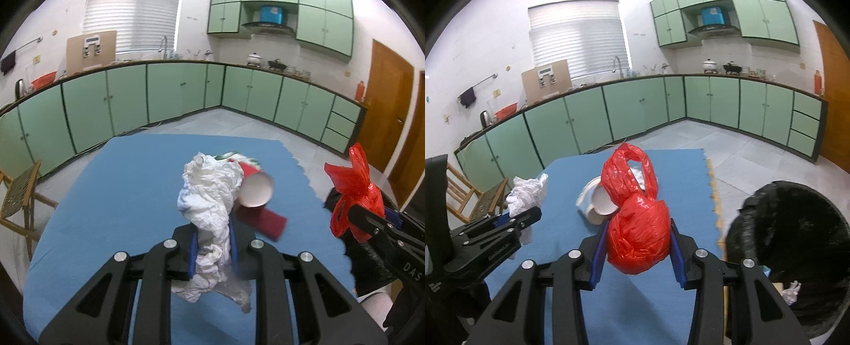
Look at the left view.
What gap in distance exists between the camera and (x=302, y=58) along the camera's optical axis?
180.2cm

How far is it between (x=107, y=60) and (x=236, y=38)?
236.6cm

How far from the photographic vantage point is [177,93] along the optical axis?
1789mm

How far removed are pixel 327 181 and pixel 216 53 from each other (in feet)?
9.572

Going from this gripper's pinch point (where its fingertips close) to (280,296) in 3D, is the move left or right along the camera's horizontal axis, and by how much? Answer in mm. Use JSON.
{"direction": "right", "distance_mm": 24}

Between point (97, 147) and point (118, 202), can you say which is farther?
point (97, 147)

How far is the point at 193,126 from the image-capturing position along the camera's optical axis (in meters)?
1.860

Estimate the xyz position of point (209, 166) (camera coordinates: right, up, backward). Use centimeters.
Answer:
(-0.3, 0.5, -10.1)

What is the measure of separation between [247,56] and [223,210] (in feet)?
10.407

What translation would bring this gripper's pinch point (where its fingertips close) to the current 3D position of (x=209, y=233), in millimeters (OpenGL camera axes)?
(-2, 3, 48)

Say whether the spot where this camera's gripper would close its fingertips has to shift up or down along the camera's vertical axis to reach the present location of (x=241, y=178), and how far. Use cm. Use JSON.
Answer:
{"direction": "up", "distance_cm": 3.1}

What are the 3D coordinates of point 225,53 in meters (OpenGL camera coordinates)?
(0.230, 2.361, -2.536)

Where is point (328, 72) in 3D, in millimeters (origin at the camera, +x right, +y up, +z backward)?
(1756, 1550, -1655)

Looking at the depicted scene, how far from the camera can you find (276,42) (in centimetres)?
190.6

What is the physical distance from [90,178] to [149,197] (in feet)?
0.559

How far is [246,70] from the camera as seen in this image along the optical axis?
2.033 meters

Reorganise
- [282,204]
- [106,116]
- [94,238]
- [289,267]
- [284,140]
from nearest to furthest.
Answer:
[289,267]
[94,238]
[282,204]
[106,116]
[284,140]

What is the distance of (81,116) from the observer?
1.014 metres

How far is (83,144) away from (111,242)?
1.493 m

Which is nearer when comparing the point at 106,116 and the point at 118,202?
the point at 118,202

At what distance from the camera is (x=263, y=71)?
189.1cm

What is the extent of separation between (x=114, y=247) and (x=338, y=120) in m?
2.330

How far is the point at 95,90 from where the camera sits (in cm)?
101.1

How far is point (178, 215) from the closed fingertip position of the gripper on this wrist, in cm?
13.7

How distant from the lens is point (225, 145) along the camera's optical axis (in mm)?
444

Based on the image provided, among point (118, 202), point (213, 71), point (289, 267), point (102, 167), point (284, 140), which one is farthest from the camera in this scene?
point (213, 71)
